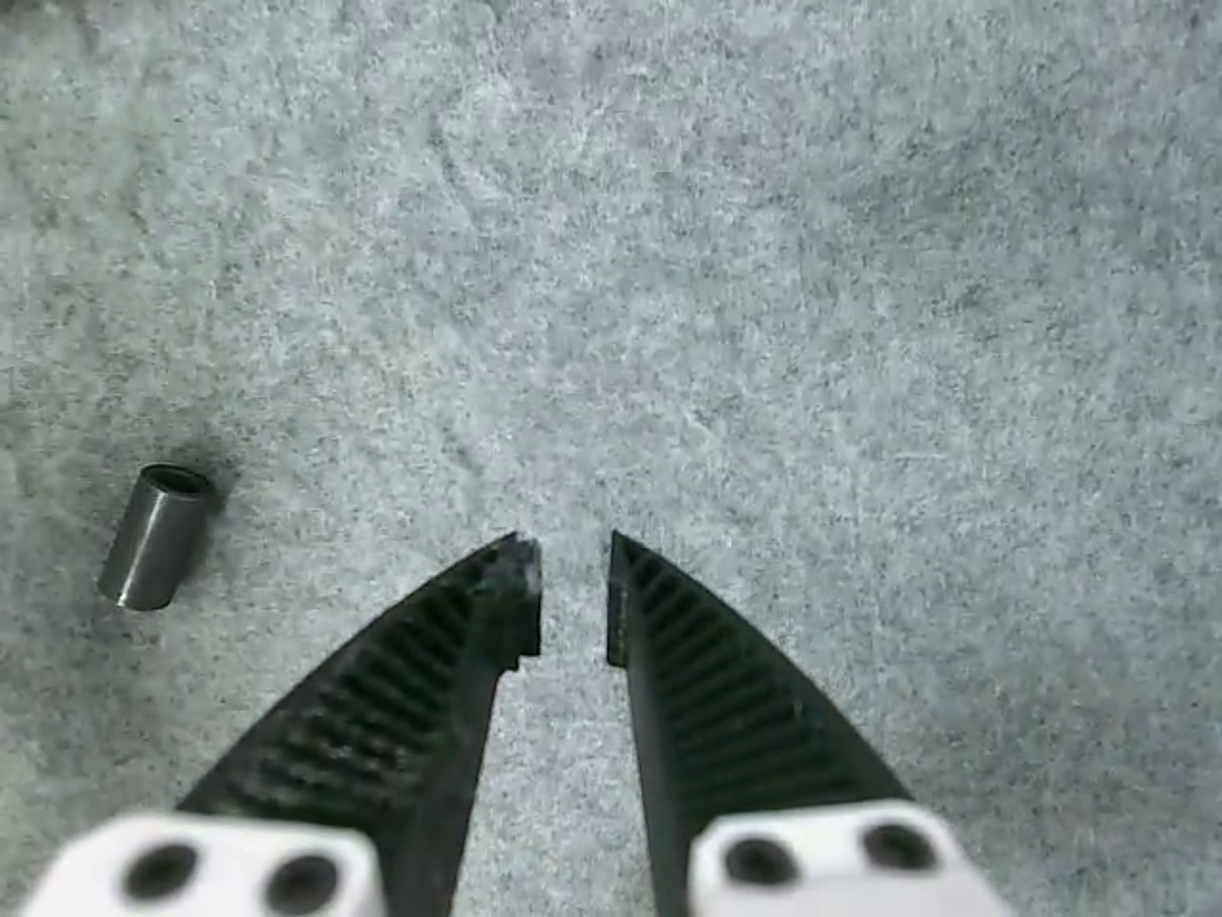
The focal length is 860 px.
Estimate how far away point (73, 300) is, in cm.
22.0
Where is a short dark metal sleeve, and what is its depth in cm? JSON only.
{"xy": [172, 501], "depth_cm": 21.4}
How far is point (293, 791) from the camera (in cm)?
8.2
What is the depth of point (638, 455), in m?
0.216
